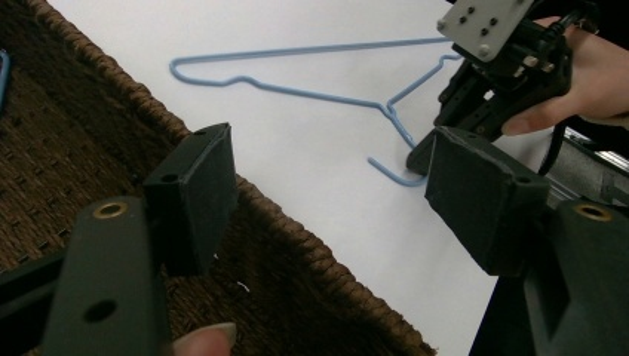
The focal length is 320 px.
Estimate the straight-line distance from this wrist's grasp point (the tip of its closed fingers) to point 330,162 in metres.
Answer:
0.179

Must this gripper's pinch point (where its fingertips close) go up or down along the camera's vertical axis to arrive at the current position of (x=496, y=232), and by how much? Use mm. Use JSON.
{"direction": "down", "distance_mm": 18}

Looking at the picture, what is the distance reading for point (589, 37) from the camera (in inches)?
9.22

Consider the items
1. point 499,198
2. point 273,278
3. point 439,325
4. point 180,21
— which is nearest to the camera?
point 499,198

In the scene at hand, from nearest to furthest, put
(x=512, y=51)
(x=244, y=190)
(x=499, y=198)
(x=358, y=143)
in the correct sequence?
(x=499, y=198)
(x=244, y=190)
(x=512, y=51)
(x=358, y=143)

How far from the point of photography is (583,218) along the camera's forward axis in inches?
2.68

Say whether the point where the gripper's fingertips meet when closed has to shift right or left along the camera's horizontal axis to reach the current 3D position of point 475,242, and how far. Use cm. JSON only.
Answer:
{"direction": "right", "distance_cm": 3.9}

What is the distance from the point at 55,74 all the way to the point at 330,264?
0.220 metres

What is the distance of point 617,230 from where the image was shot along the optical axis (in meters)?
0.065

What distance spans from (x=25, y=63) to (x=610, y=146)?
1.805 meters

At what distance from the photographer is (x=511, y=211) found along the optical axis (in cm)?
7.7

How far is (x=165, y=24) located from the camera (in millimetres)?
344

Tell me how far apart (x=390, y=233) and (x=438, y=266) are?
0.144 feet

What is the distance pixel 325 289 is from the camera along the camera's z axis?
0.108 metres

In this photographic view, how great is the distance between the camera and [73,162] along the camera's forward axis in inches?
9.13

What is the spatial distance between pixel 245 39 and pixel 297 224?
12.21 inches

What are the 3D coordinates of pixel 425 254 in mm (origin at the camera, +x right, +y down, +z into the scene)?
(88, 61, 255)

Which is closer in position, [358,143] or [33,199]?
[33,199]

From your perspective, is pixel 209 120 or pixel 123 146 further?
pixel 209 120

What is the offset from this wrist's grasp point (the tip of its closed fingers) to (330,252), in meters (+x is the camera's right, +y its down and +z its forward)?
(0.000, 0.030, 0.000)

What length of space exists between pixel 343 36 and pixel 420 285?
0.311 metres

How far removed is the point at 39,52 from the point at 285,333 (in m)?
0.228

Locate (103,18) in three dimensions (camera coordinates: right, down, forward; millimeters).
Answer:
(-217, -164, 328)

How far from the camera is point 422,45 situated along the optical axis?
0.434 metres

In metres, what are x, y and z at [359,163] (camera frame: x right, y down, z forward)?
(0.041, -0.013, 0.293)

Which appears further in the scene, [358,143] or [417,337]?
[358,143]

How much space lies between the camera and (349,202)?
0.267 metres
